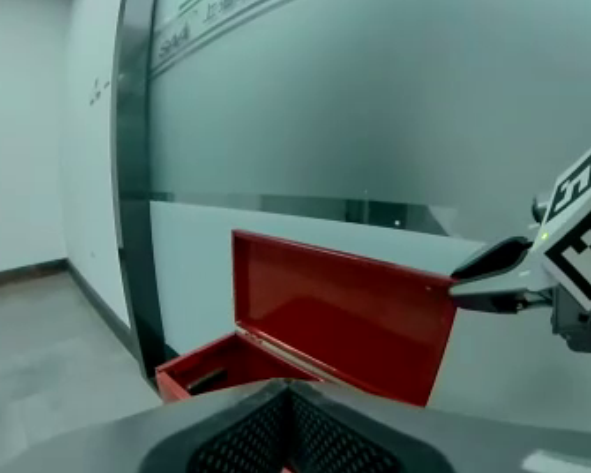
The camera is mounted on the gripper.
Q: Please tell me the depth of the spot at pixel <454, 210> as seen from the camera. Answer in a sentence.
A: From the lens, the spot at pixel <454, 210> is about 376 mm away.
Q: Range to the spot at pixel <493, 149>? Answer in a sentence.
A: In camera coordinates, the spot at pixel <493, 149> has a depth of 332 mm.
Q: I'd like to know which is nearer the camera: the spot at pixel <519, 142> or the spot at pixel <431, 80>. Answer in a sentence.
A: Weighing the spot at pixel <519, 142> against the spot at pixel <431, 80> for camera distance, the nearer is the spot at pixel <519, 142>.
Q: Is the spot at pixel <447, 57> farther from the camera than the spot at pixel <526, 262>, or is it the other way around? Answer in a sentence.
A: Seen from the camera, of the spot at pixel <447, 57> and the spot at pixel <526, 262> the further one is the spot at pixel <447, 57>.
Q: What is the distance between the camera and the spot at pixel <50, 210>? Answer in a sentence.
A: The spot at pixel <50, 210> has a depth from the camera of 1951 mm.
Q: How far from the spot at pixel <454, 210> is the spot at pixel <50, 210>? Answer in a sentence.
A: Taking depth into account, the spot at pixel <50, 210> and the spot at pixel <454, 210> are 2999 mm apart.
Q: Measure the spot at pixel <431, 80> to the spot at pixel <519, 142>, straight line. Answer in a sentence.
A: As the crow flies, the spot at pixel <431, 80> to the spot at pixel <519, 142> is 160 mm.
